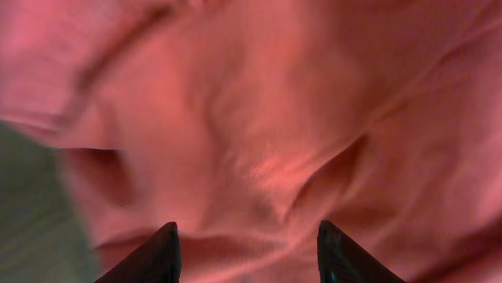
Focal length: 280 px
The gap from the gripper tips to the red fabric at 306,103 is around 0.084 meters.
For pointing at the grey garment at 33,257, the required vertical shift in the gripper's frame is down.
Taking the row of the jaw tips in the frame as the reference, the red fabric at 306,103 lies above it.
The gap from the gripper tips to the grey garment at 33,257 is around 0.132 meters.
